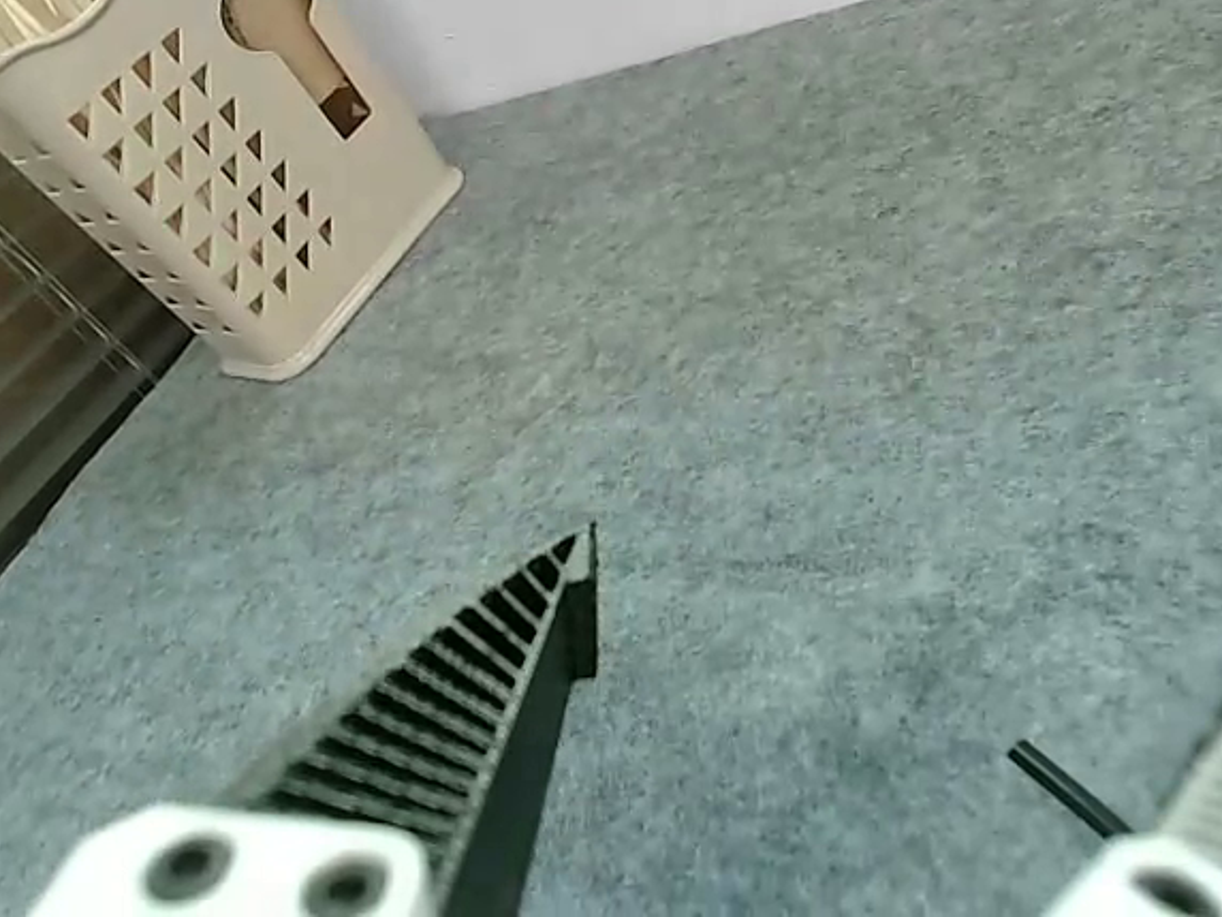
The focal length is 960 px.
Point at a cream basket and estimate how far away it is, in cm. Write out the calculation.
Pixel: (216, 148)
Edges: (103, 246), (367, 56)
Size in the image = √((367 - 103)² + (246 - 56)²) = 325 px
Real size ≈ 13.6 cm
Depth = focal length · real size / size in the image = 960 · 13.6 / 325 = 40.2 cm
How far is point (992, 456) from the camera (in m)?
0.228
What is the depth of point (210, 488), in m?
0.379
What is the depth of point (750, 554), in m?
0.239
